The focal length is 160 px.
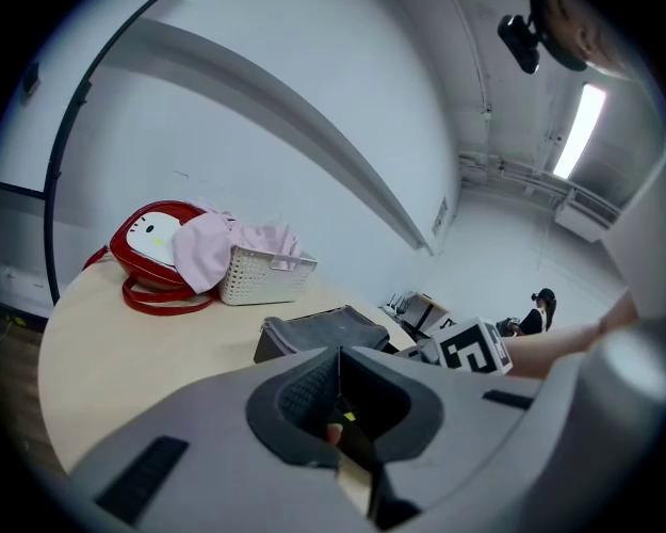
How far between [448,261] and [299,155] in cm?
284.8

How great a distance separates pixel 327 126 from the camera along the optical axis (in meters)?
0.654

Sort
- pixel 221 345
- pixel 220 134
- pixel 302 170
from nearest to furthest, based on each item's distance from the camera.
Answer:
pixel 221 345
pixel 220 134
pixel 302 170

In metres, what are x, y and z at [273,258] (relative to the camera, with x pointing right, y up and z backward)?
(-0.128, 0.017, -0.334)

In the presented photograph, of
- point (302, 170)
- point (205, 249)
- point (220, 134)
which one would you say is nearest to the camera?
point (205, 249)

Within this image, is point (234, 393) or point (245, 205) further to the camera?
point (245, 205)

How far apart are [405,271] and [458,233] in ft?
4.426

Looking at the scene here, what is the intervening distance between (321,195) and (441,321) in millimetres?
2715

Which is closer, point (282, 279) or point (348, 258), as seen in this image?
point (282, 279)

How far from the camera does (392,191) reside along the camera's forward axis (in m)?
1.130

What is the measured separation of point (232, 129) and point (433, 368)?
932mm

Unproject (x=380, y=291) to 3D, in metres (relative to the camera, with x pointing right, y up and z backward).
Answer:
(0.624, -0.328, -2.030)

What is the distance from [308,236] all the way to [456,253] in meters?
2.700

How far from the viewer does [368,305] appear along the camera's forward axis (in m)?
0.736

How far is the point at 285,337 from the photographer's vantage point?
7.43 inches

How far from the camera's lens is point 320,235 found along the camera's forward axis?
1077mm

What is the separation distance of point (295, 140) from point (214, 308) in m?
0.861

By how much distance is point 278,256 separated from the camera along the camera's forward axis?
1.116 feet

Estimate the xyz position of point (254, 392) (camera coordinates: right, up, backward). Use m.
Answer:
(-0.032, -0.051, -0.052)

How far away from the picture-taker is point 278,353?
18.4 cm

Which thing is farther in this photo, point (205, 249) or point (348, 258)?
point (348, 258)

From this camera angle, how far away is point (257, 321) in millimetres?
319

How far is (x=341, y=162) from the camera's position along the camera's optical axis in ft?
3.048
